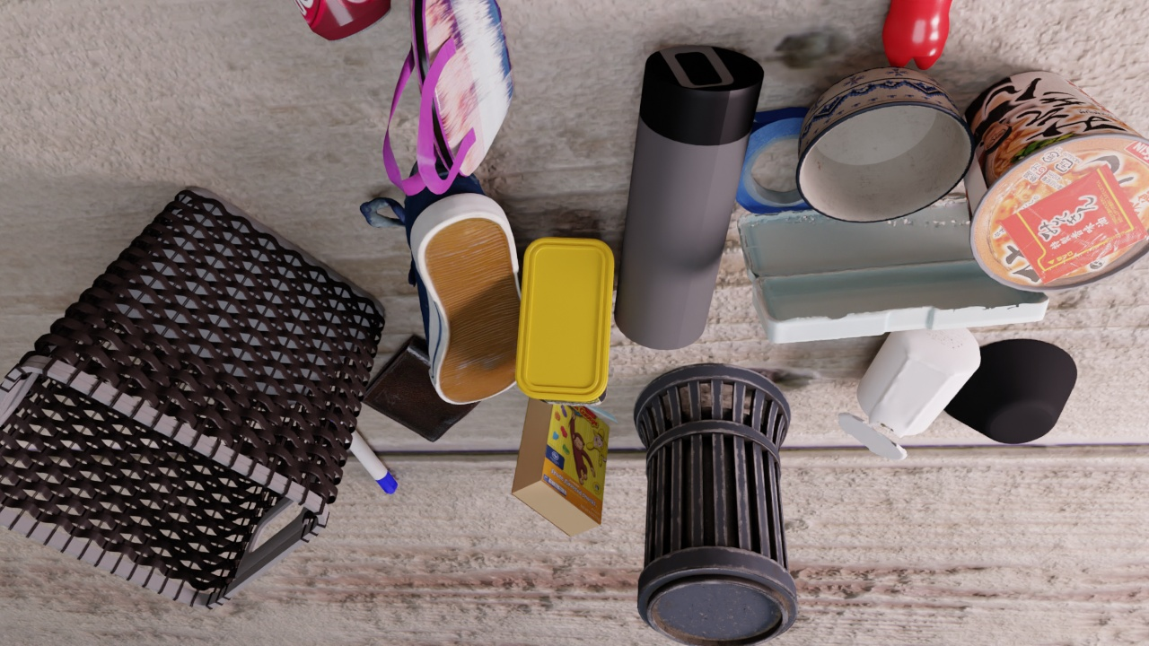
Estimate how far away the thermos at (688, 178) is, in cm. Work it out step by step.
Edges: (711, 46), (645, 347)
Physical size across the line of sight ≈ 24.3 cm
Size in the image = √((711 − 645)² + (347 − 46)²) = 308 px
Focal length ≈ 820 px
Depth = focal length × physical size ÷ size in the image = 820 × 24.3 ÷ 308 = 64.7 cm
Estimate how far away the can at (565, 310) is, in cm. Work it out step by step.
Edges: (570, 237), (559, 403)
Physical size across the line of sight ≈ 14.1 cm
Size in the image = √((570 − 559)² + (403 − 237)²) = 166 px
Depth = focal length × physical size ÷ size in the image = 820 × 14.1 ÷ 166 = 69.7 cm
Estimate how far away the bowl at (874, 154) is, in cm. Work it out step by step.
Edges: (798, 145), (972, 145)
Physical size across the line of sight ≈ 12.2 cm
Size in the image = 972 − 798 = 174 px
Depth = focal length × physical size ÷ size in the image = 820 × 12.2 ÷ 174 = 57.5 cm
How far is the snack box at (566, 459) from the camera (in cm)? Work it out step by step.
Edges: (585, 406), (566, 533)
Physical size across the line of sight ≈ 13.3 cm
Size in the image = √((585 − 566)² + (533 − 406)²) = 128 px
Depth = focal length × physical size ÷ size in the image = 820 × 13.3 ÷ 128 = 85.2 cm
